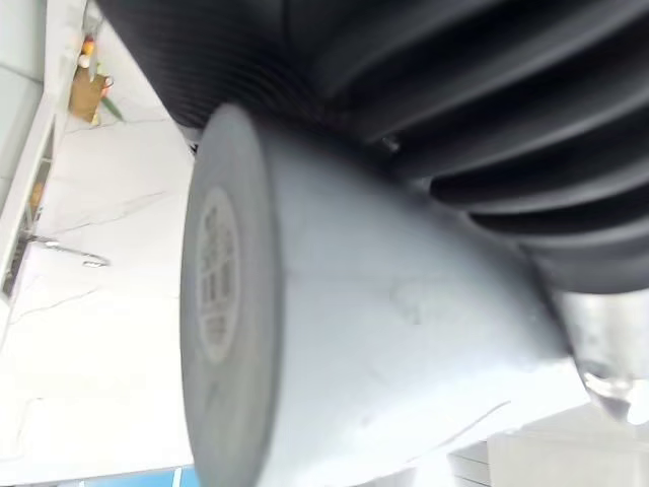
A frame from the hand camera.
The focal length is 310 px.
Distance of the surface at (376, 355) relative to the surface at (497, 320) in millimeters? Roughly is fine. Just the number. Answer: 33
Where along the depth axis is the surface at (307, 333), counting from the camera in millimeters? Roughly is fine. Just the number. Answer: 55
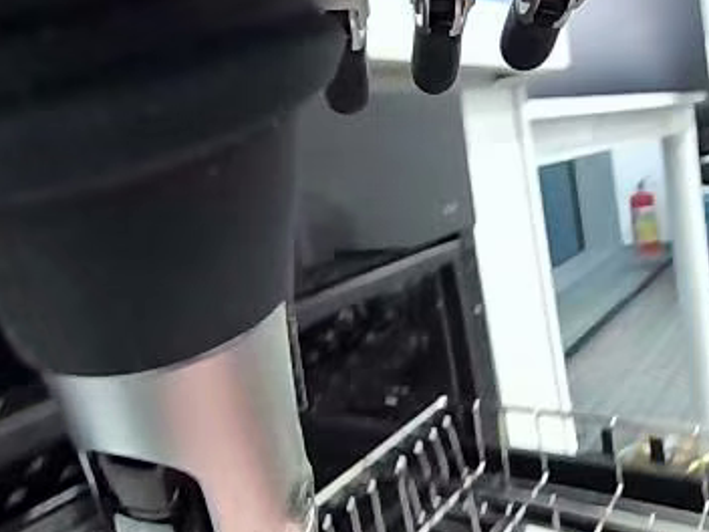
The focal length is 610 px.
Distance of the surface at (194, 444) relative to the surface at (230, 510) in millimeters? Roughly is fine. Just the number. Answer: 14
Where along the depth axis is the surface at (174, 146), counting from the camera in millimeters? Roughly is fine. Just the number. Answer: 53
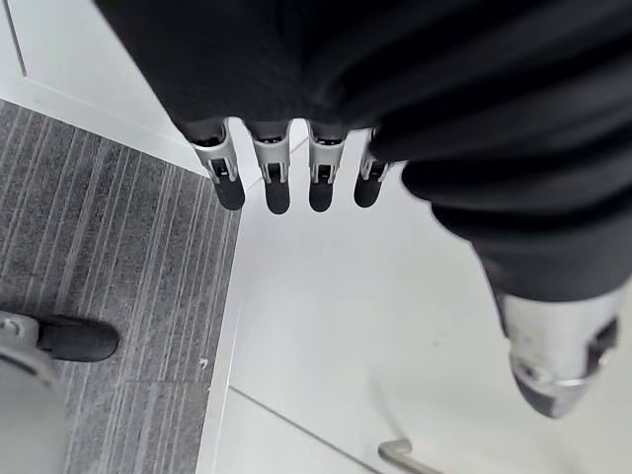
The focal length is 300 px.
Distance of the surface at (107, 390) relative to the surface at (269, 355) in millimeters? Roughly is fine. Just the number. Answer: 305
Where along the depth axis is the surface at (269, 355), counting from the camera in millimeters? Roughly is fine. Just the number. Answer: 450
